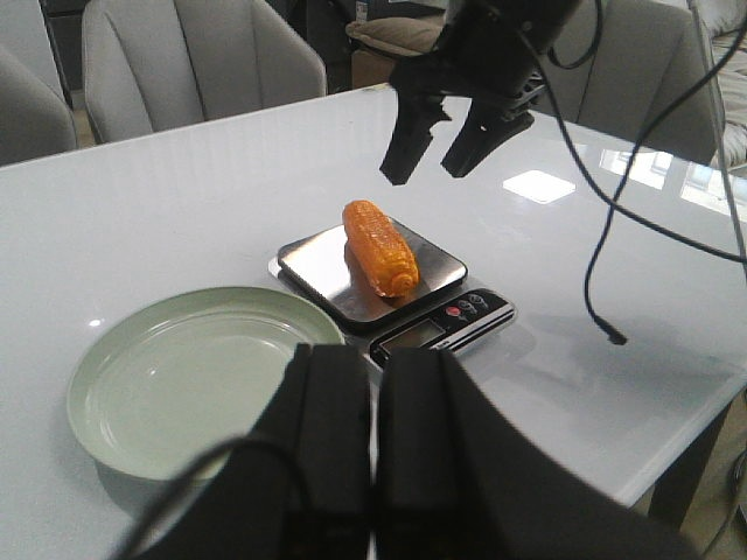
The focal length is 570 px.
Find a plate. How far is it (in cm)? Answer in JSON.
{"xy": [175, 373], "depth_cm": 44.1}
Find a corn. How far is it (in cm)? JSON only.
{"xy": [379, 247], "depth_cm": 47.6}
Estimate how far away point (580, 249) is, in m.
0.624
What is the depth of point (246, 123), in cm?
91.8
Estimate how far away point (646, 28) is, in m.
1.016
